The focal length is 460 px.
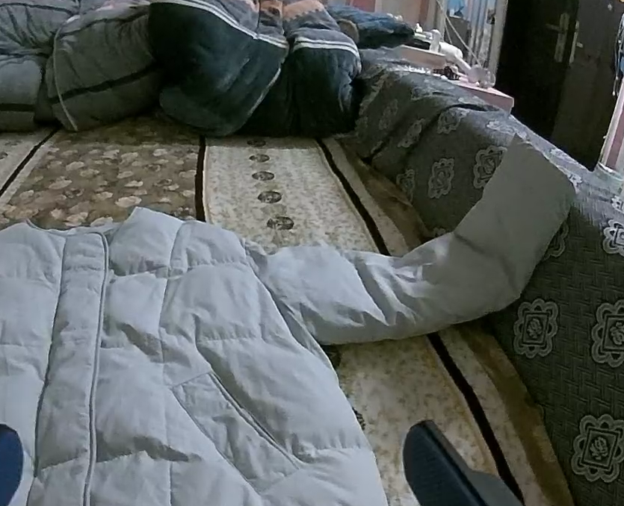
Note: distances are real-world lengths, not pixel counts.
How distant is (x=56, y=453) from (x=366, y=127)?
1006mm

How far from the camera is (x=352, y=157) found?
108.9cm

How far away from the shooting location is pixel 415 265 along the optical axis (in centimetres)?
65.8

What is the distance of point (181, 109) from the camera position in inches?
43.16

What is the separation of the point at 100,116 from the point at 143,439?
1.050 meters

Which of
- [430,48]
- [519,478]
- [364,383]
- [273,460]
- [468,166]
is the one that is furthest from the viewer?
[430,48]

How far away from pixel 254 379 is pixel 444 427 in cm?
22.1

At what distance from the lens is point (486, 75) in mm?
1631

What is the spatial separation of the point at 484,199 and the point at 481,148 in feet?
0.450

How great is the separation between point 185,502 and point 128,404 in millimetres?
112

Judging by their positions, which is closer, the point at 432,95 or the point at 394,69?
the point at 432,95

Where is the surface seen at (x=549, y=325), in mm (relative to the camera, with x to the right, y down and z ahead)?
(299, 81, 511)

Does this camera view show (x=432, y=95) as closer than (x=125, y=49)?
Yes

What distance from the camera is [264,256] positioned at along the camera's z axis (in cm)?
61.8

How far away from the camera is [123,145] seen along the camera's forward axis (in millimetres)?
1023

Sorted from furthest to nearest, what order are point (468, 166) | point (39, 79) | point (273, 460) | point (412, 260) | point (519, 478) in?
point (39, 79) → point (468, 166) → point (412, 260) → point (519, 478) → point (273, 460)

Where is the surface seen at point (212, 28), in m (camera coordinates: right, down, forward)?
(-0.223, -0.570, 1.045)

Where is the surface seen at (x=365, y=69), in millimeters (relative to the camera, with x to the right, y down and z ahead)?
(166, -504, 1203)

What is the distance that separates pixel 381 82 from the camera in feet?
3.654

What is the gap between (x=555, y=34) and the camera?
6.453ft

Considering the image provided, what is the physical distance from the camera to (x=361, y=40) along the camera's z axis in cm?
141.2

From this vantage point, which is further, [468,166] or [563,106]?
[563,106]

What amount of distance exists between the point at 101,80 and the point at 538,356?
117.3cm
